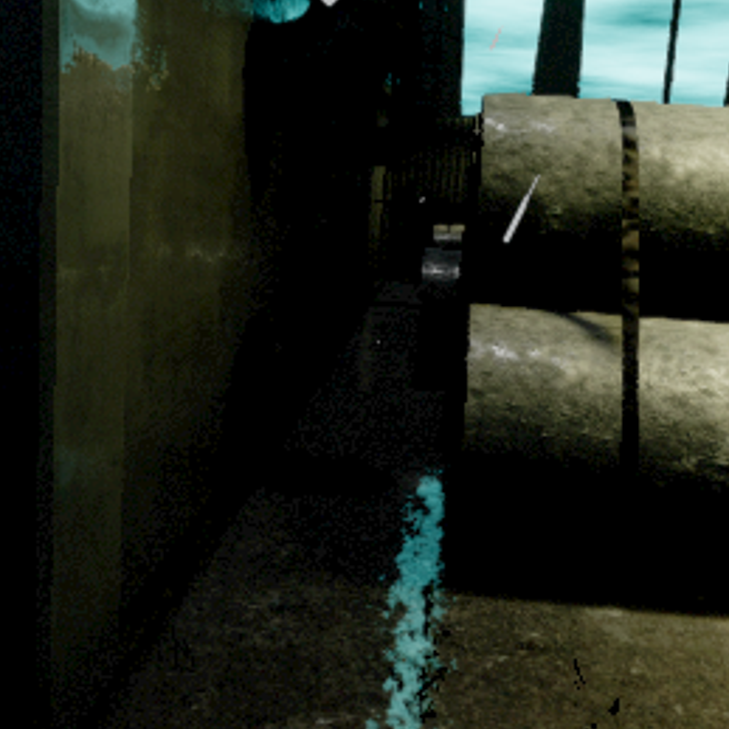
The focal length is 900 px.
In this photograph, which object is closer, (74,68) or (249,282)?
(74,68)

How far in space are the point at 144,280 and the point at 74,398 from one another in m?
1.66

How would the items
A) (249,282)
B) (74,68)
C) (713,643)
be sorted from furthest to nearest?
1. (249,282)
2. (713,643)
3. (74,68)

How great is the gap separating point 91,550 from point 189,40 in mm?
3555

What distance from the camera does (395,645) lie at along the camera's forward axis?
19.0 feet

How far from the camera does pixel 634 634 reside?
6.14 m

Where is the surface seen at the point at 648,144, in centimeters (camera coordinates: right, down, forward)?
(225, -175, 706)

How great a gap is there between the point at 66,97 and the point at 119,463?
2005mm

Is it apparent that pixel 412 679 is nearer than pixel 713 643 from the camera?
Yes

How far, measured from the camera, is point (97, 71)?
409cm

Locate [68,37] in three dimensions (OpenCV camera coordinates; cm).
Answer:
(-125, -138, 376)

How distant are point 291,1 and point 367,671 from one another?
7.29 metres

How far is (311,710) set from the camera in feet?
16.5

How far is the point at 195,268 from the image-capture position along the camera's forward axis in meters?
6.86

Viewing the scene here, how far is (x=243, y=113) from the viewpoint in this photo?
7.98 meters

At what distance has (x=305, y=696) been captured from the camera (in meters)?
5.15

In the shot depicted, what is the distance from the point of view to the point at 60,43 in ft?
12.1

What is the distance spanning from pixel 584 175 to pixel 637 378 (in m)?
1.70

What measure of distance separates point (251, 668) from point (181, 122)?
3596 millimetres

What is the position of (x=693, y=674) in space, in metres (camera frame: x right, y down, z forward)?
(2.05, 1.92, 5.68)

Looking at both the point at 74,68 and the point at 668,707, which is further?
the point at 668,707

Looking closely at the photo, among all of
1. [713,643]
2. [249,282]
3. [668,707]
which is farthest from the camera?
[249,282]

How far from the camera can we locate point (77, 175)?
13.1 feet
